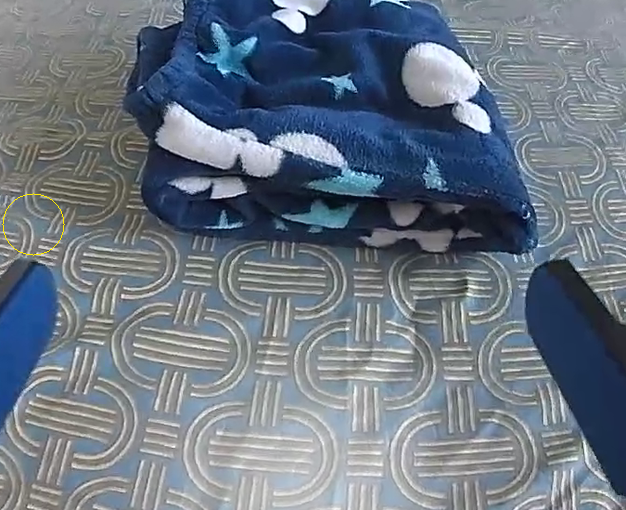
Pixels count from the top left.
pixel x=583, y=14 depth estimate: 61.7 centimetres.
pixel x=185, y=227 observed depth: 39.7 centimetres.
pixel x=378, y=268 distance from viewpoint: 39.9 centimetres.
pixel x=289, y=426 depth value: 32.8 centimetres.
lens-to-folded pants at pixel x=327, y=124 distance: 36.8 centimetres.
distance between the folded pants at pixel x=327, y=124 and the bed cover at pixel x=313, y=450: 20.6 centimetres.
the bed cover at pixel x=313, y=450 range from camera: 32.0 centimetres.
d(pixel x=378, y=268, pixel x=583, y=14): 47.7 centimetres.
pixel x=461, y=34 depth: 57.7 centimetres.
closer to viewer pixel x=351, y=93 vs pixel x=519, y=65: Pixel x=351, y=93.
